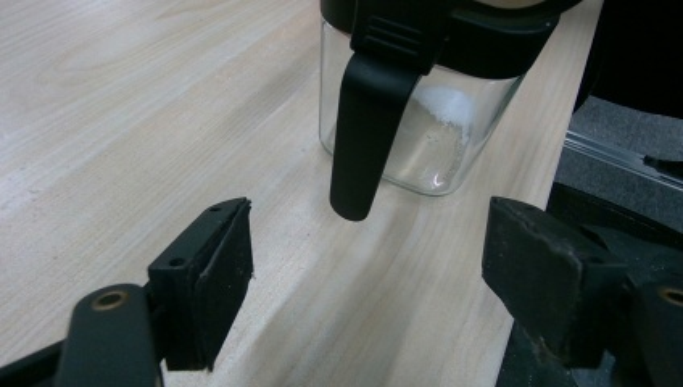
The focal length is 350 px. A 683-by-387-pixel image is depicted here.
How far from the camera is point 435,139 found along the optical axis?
13.4cm

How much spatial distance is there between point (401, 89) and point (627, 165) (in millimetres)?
1086

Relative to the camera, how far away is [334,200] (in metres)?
0.13

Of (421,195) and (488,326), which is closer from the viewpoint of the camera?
(488,326)

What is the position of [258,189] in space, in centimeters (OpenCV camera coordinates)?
(-3.7, -0.2, 15.8)

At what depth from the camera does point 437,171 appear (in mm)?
147

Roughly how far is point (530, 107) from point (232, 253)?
0.20 m

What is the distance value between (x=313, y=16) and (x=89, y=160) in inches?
6.70

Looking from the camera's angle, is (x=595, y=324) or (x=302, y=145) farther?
(x=302, y=145)

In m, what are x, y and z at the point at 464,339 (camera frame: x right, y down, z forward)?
(0.045, 0.053, 0.126)

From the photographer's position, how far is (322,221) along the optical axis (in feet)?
0.49

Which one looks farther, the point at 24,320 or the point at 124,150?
the point at 124,150

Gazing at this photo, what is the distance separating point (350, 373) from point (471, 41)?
0.11 m

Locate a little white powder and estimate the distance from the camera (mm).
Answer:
(447, 113), 125 mm

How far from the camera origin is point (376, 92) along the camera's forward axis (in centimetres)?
9.5

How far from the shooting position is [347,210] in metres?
0.13

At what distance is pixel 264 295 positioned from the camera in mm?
130

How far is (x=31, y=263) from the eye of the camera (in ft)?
0.43
